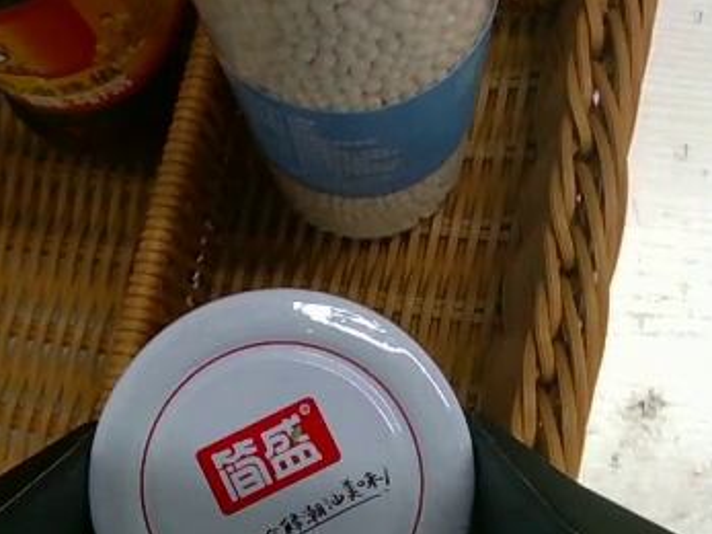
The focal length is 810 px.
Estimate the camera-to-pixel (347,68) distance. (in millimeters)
139 millimetres.
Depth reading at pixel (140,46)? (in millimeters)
197 millimetres.
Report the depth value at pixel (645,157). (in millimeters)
255 millimetres.
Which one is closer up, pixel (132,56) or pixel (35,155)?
Pixel (132,56).
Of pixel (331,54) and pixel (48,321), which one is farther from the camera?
Pixel (48,321).
